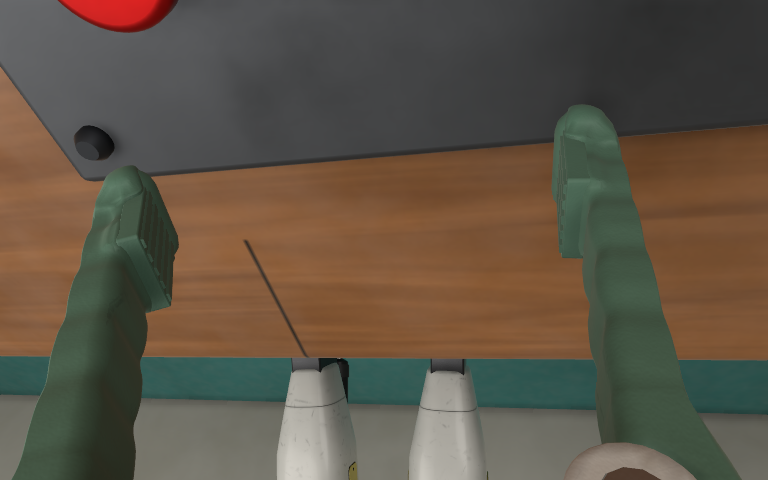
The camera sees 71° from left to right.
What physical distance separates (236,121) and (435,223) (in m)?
0.107

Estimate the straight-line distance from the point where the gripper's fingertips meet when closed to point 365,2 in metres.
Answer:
0.061

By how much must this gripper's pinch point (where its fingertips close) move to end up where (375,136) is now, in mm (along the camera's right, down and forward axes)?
(5, -22, 43)

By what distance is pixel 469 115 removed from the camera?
20.6 centimetres

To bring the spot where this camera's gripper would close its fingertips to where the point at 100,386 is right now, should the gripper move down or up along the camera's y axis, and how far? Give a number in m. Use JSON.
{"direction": "down", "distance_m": 0.048}

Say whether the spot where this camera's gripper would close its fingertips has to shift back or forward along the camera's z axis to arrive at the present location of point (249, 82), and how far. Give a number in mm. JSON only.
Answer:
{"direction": "forward", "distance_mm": 33}

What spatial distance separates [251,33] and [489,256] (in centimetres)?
15.8

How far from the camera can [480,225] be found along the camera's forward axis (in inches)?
10.46

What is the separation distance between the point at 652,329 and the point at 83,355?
0.352 feet

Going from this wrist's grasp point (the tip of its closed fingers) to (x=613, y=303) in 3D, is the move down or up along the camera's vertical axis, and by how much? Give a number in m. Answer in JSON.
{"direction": "down", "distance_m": 0.032}

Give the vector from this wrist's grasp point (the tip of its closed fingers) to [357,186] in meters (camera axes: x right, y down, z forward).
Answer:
(-0.004, -0.006, 0.083)

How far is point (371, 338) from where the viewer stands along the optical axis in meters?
0.348

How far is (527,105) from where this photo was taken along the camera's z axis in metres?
0.200

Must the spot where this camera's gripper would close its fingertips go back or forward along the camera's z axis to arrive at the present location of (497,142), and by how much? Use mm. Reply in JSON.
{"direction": "forward", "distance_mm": 38}

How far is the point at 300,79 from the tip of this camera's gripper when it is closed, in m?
0.056

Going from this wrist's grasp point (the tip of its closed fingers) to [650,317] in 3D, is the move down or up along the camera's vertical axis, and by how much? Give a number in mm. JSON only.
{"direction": "down", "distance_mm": 34}

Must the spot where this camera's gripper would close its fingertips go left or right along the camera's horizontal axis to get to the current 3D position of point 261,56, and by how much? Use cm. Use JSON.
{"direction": "left", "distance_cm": 3.7}

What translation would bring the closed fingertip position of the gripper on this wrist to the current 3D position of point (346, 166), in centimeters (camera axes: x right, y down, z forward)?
(-0.9, -1.5, 7.5)

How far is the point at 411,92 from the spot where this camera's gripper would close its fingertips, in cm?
4.9

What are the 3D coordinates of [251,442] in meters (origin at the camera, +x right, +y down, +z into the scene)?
(-0.500, 0.764, 2.019)
